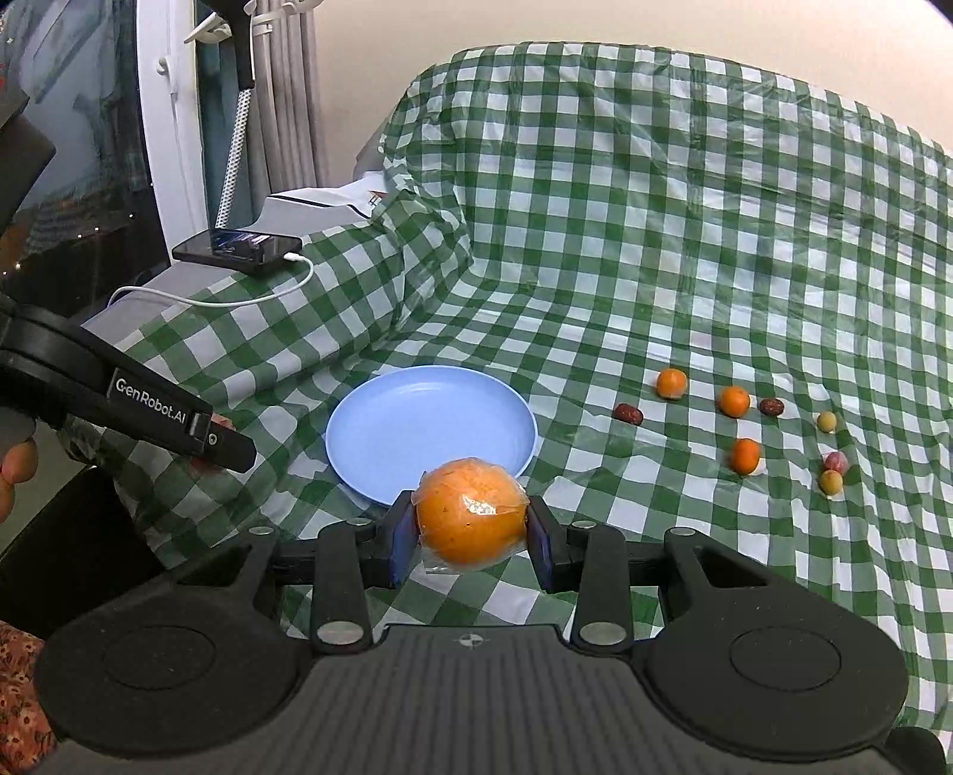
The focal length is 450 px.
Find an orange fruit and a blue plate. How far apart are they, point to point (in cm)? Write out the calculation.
Orange fruit: pixel (673, 383), depth: about 47.7 cm
Blue plate: pixel (405, 423), depth: about 44.8 cm
Offset across the image: about 30.1 cm
Depth offset = 47.7 - 44.8 = 2.9 cm
Distance = sqrt(offset across the image^2 + depth offset^2) = sqrt(30.1^2 + 2.9^2) = 30.2 cm
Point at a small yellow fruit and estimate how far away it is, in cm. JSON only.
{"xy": [832, 483], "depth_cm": 34.9}
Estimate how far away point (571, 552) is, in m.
0.095
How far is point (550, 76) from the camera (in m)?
0.575
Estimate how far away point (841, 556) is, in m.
0.290
